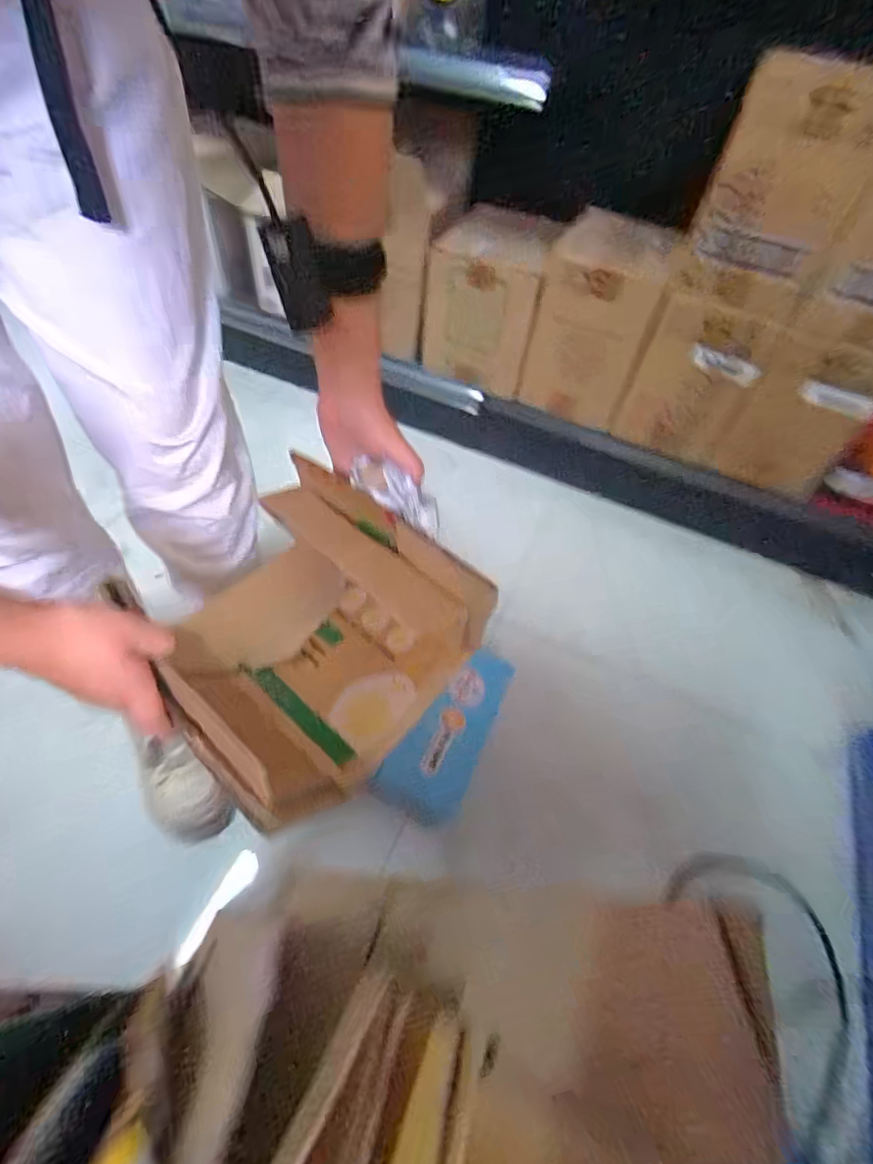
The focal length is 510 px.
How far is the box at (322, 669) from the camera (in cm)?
46.6
